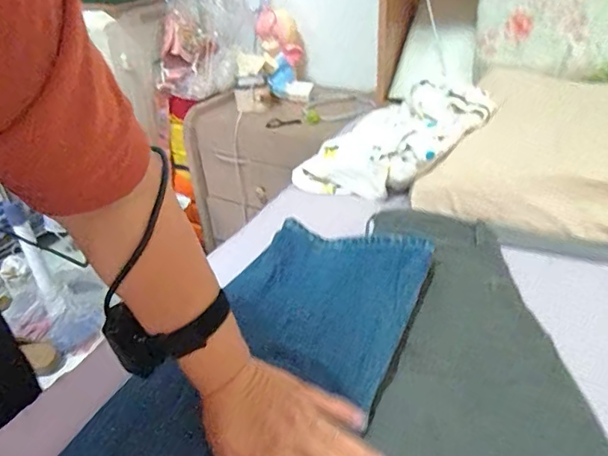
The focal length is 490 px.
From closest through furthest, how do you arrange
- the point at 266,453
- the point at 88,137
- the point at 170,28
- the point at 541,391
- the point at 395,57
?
the point at 88,137 → the point at 266,453 → the point at 541,391 → the point at 395,57 → the point at 170,28

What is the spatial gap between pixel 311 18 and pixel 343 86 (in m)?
0.188

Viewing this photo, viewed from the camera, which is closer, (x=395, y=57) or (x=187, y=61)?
(x=395, y=57)

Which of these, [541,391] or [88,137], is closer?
[88,137]

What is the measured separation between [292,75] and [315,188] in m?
0.559

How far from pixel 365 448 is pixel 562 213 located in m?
0.427

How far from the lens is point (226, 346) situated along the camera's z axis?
0.429 metres

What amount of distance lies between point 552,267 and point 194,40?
0.971 m

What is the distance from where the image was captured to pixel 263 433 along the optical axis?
16.00 inches

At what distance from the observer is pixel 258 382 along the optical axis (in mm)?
440

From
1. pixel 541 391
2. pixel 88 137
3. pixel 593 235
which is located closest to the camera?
pixel 88 137

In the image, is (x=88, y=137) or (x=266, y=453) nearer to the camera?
(x=88, y=137)

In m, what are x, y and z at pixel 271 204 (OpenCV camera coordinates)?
(-0.056, -0.040, 0.840)

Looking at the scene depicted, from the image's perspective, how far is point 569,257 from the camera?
0.642 m

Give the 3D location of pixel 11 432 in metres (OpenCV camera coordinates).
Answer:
(-0.291, 0.204, 0.472)

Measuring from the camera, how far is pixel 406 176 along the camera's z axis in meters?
0.762

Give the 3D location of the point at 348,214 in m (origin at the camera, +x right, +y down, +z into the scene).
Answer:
(0.071, -0.021, 0.796)

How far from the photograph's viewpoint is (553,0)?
81.0 cm

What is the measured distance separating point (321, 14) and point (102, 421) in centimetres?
108.4

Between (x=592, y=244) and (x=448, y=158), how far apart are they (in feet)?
0.707

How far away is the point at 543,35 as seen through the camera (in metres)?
0.849

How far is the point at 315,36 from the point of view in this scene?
126.1 centimetres

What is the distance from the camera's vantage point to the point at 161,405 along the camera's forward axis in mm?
425
